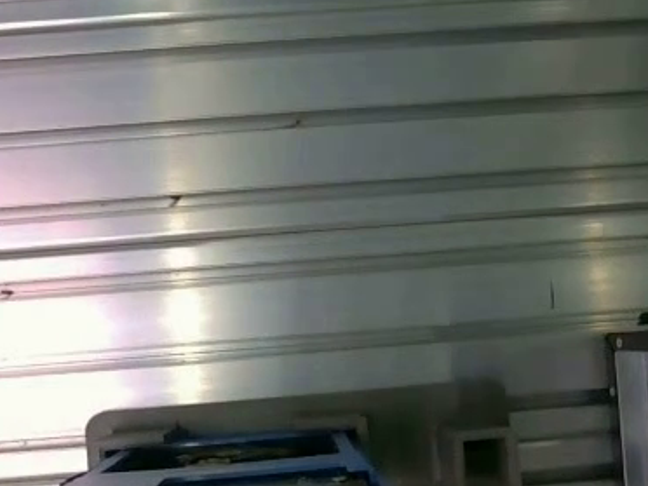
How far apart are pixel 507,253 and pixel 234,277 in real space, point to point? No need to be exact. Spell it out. Fifteen centimetres
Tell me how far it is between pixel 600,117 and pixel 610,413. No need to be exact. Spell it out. Sixteen centimetres
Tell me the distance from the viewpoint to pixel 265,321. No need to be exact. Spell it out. Thirty-six centimetres
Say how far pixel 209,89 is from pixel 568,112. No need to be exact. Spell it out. Nineteen centimetres
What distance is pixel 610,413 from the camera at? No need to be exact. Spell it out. Thirty-six centimetres
